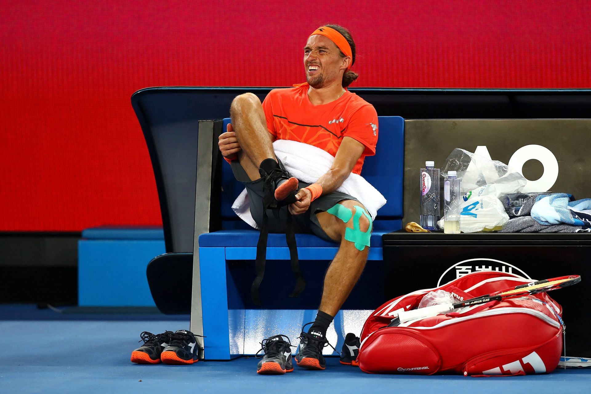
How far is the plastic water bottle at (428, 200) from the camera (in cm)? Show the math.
Opposite edges: (429, 161), (429, 230)
Actual span across the line of sight: about 22.9 cm
Span in the image = 230 - 161 = 69 px
Focal length: about 5840 px
Distance = focal length * actual span / span in the image = 5840 * 22.9 / 69 = 1938.2 cm
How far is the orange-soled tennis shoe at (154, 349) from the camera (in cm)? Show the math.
Opposite edges: (130, 360), (173, 333)
Actual span across the line of sight: about 16.5 cm
Span in the image = sqrt((173 - 130)^2 + (360 - 333)^2) = 51 px
Distance = focal length * actual span / span in the image = 5840 * 16.5 / 51 = 1889.4 cm
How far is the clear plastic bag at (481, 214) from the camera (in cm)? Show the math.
Opposite edges: (460, 217), (509, 217)
Actual span across the line of sight: about 16.2 cm
Span in the image = 509 - 460 = 49 px
Distance = focal length * actual span / span in the image = 5840 * 16.2 / 49 = 1930.8 cm
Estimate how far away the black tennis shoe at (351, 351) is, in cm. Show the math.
Opposite edges: (352, 333), (348, 365)
Actual span across the line of sight: about 10.5 cm
Span in the image = sqrt((352 - 348)^2 + (365 - 333)^2) = 32 px
Distance = focal length * actual span / span in the image = 5840 * 10.5 / 32 = 1916.2 cm
